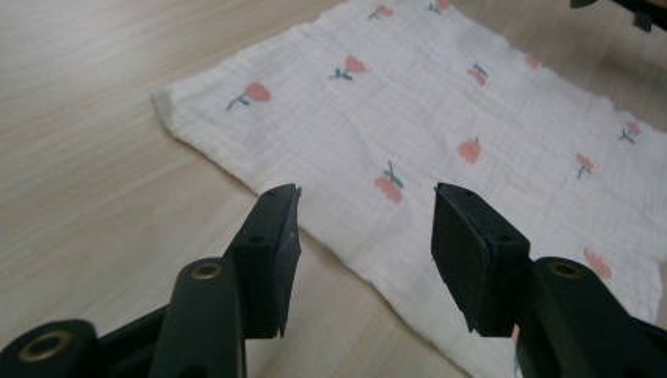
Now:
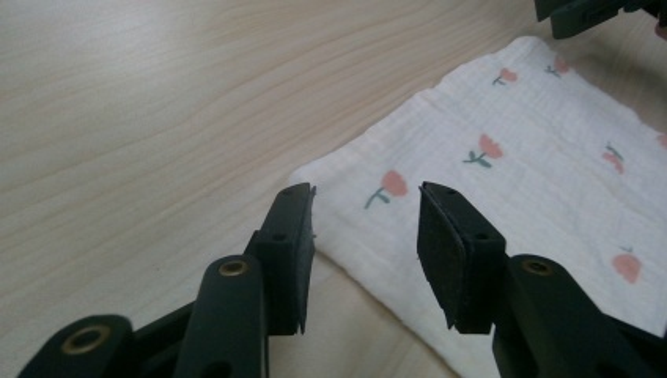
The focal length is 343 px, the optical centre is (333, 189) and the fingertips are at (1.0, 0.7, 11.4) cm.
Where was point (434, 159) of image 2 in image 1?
[302, 76]
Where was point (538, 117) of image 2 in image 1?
[409, 42]
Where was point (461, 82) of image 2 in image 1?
[337, 17]
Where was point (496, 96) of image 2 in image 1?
[370, 28]
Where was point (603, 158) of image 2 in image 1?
[467, 73]
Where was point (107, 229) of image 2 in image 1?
out of view
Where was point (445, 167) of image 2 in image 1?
[310, 81]
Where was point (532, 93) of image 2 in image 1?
[407, 25]
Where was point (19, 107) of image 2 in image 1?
out of view
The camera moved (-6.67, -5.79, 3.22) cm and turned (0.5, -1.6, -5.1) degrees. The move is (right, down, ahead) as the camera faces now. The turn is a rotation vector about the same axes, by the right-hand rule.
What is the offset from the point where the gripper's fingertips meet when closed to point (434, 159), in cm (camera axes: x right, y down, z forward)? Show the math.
In image 1: (302, 76)
Lens distortion: small
Corrected for the turn = (302, 76) rotated by (-0.5, 1.6, 5.1) degrees = (322, 78)
Parallax in x = 322 - 434 = -112 px
Pixels from centre = 322 - 333 = -11 px
Depth = (focal length * move right - pixels from centre * move ahead) / parallax = (343 * (-6.67) - (-11) * 3.22) / (-112) = (-2287.81 - (-35.42)) / (-112) = -2252.39 / (-112) = 20.1 cm
Right of the camera = (x - centre x) * depth / focal length = (434 - 333) * 20.1 / 343 = 5.9 cm
Down from the camera = (y - centre y) * depth / focal length = (159 - 189) * 20.1 / 343 = -1.8 cm
From the fingertips = (right, down, depth) - fingertips = (5.9, -1.8, 20.1) - (1.0, 0.7, 11.4) = (4.9, -2.5, 8.7) cm
If I closed now, would that point be between the fingertips? no
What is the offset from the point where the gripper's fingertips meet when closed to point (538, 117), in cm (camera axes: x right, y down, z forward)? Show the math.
In image 1: (409, 42)
Lens distortion: small
Corrected for the turn = (409, 42) rotated by (-0.5, 1.6, 5.1) degrees = (432, 52)
Parallax in x = 432 - 538 = -106 px
Pixels from centre = 432 - 333 = 99 px
Depth = (focal length * move right - pixels from centre * move ahead) / parallax = (343 * (-6.67) - 99 * 3.22) / (-106) = (-2287.81 - 318.78) / (-106) = -2606.59 / (-106) = 24.6 cm
Right of the camera ≈ 14.9 cm
Down from the camera ≈ -5.2 cm
From the fingertips = (right, down, depth) - fingertips = (14.9, -5.2, 24.6) - (1.0, 0.7, 11.4) = (13.9, -5.9, 13.2) cm
If I closed now, would that point be between the fingertips? no
